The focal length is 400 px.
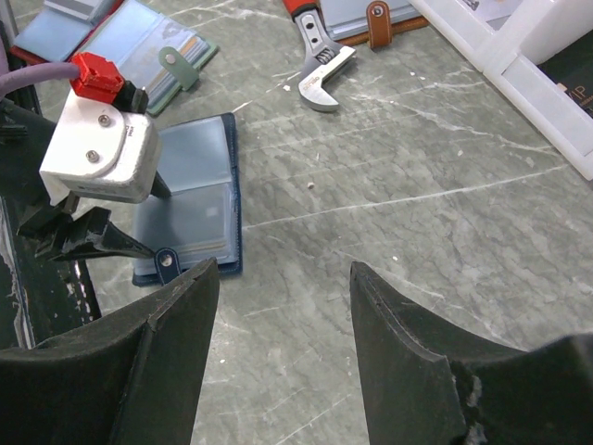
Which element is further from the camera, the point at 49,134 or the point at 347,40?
the point at 347,40

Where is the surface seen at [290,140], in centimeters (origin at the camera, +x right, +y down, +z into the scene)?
(-0.6, -7.8, 38.2)

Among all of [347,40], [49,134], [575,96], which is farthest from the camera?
[347,40]

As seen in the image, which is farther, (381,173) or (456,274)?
(381,173)

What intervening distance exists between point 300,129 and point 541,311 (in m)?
0.250

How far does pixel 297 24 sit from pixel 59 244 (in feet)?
1.012

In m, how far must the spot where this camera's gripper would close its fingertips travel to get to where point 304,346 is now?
0.186

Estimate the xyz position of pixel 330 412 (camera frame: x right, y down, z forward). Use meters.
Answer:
(0.025, 0.140, 0.297)

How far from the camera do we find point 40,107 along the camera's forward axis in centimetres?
47.3

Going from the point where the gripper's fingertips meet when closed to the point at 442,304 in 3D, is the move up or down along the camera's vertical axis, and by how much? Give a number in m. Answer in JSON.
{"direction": "down", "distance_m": 0.044}

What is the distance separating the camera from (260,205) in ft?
1.201

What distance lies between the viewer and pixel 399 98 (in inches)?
14.63

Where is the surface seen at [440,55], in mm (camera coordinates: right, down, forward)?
(137, -159, 378)

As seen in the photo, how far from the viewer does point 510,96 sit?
0.317m

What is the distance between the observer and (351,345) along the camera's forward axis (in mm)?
310

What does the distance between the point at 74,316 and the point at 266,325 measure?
0.184 meters

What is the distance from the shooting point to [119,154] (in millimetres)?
198

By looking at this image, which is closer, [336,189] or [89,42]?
[336,189]

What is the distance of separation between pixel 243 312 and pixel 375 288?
0.795 feet

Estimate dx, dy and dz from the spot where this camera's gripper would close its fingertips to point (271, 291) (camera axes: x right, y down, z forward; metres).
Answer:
(-0.015, 0.040, 0.188)

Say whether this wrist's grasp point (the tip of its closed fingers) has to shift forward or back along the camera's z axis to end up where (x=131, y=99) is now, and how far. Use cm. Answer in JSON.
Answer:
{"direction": "forward", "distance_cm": 5.7}

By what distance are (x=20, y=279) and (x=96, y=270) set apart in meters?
0.084

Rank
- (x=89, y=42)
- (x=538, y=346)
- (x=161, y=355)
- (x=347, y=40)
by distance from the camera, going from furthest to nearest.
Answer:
(x=89, y=42)
(x=347, y=40)
(x=538, y=346)
(x=161, y=355)

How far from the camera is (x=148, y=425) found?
0.265ft

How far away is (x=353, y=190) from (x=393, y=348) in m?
0.279

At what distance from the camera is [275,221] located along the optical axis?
35.8 centimetres

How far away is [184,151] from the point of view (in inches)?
14.88
